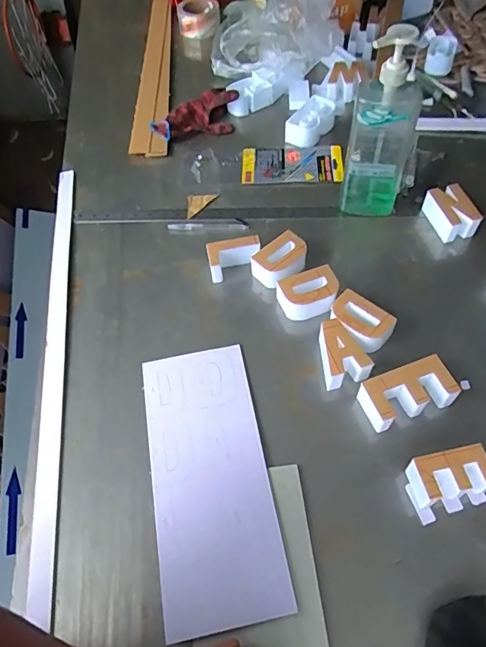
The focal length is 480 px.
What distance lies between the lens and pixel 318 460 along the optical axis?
589 mm

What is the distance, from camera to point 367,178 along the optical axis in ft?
2.569

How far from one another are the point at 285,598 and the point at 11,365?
1262 millimetres

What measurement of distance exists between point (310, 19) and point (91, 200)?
57.3 centimetres

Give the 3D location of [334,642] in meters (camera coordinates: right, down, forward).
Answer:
(0.094, 0.331, 0.492)

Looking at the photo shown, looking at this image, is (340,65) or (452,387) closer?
(452,387)

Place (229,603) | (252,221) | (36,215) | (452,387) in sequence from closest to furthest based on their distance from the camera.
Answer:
1. (229,603)
2. (452,387)
3. (252,221)
4. (36,215)

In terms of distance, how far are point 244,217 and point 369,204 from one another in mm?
215

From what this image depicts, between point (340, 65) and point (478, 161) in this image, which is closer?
point (478, 161)

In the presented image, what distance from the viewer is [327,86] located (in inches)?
38.88

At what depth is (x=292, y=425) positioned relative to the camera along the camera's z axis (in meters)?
0.615

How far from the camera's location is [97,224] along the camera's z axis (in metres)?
0.829

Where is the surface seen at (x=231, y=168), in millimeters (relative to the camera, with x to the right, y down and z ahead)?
(-21, -290, 888)

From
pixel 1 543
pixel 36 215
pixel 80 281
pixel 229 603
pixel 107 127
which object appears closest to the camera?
pixel 229 603

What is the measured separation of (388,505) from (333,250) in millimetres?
445

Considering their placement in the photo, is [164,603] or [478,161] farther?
[478,161]

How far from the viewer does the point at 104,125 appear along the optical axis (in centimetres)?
97.8

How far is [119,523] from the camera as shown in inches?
22.26

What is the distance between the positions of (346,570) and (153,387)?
1.056 ft

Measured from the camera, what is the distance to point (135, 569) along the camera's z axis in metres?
0.536

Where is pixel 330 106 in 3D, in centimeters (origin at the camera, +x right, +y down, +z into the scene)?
(17.4, -43.5, 94.9)

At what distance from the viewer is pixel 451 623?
1.568ft

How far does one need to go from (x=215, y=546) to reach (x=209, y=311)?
0.324 metres
